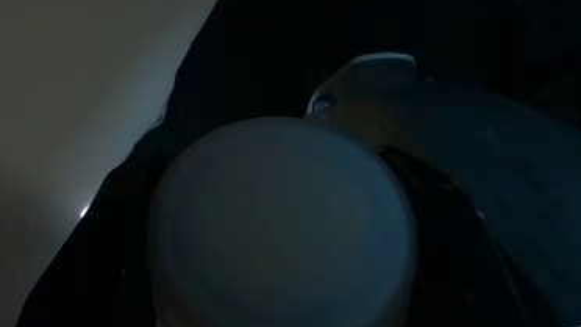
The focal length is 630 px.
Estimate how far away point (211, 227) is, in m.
0.081
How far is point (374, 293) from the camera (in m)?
0.077
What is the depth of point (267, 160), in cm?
8.9
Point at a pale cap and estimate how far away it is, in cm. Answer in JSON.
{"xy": [280, 252], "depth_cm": 7.8}
